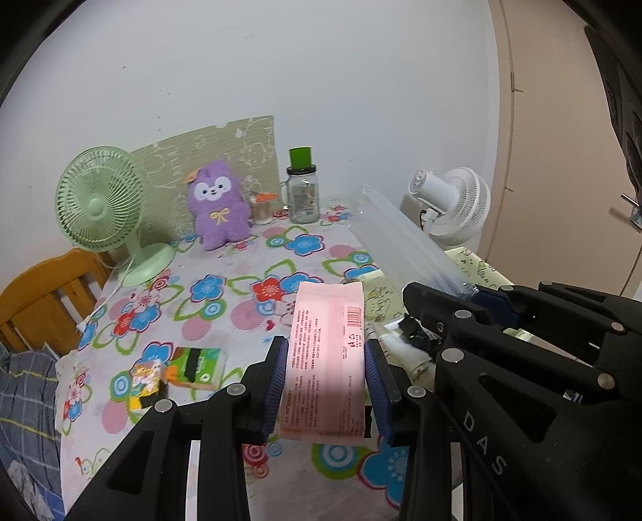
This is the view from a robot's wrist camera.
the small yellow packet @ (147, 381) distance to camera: 9.5 inches
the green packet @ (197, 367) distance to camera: 10.4 inches
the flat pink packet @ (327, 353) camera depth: 4.7 inches
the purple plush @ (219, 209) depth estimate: 20.4 inches
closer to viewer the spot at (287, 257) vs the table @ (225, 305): the table @ (225, 305)
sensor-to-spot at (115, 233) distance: 14.0 inches
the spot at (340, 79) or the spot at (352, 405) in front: the spot at (352, 405)
